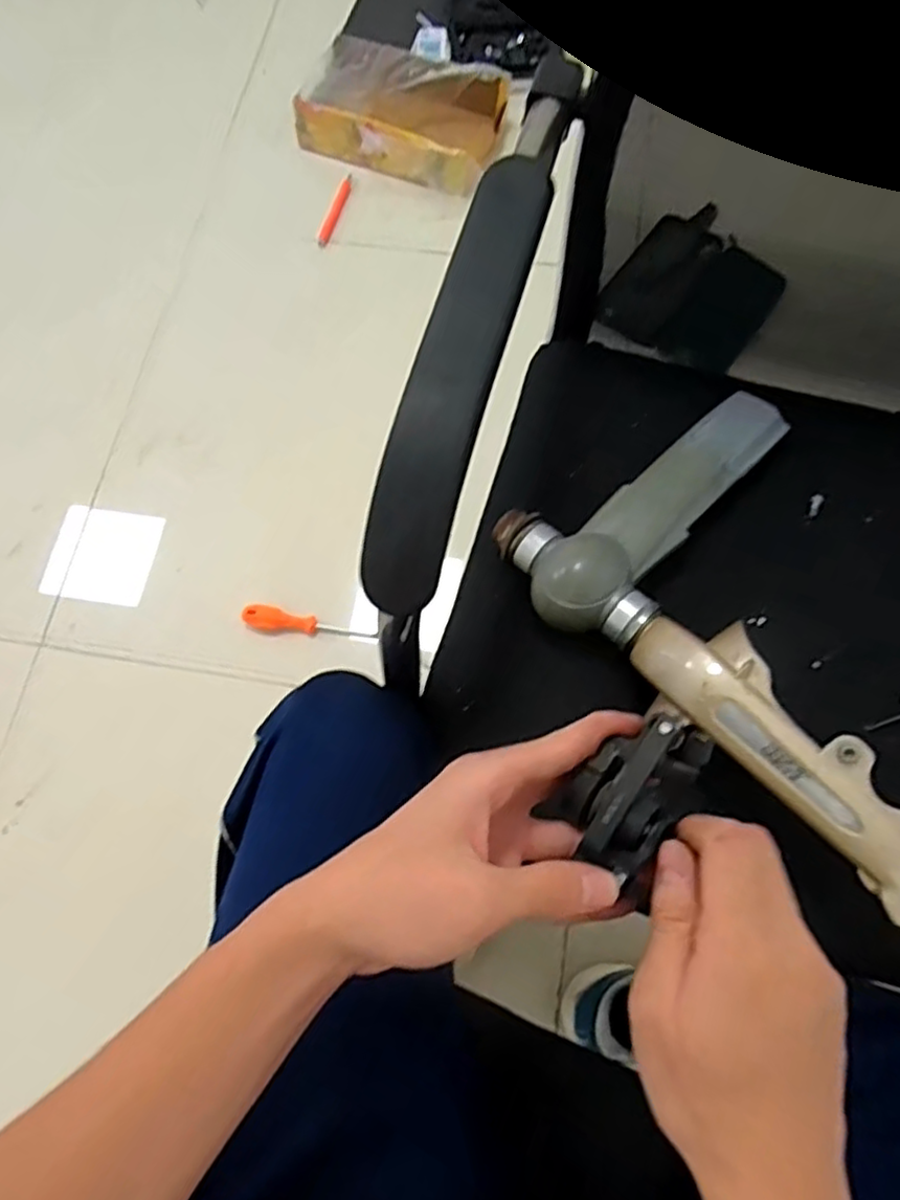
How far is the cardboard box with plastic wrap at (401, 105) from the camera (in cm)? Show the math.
Opposite edges: (304, 83), (498, 140)
Real size ≈ 38.4 cm
Size in pixels = √((498 − 304)² + (140 − 83)²) = 202 px
Focal length ≈ 700 px
Depth = focal length × real size ÷ size in pixels = 700 × 38.4 ÷ 202 = 133.1 cm
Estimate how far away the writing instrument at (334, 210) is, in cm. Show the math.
Opposite edges: (351, 175), (319, 247)
Real size ≈ 14.7 cm
Size in pixels = √((351 − 319)² + (247 − 175)²) = 79 px
Depth = focal length × real size ÷ size in pixels = 700 × 14.7 ÷ 79 = 130.3 cm
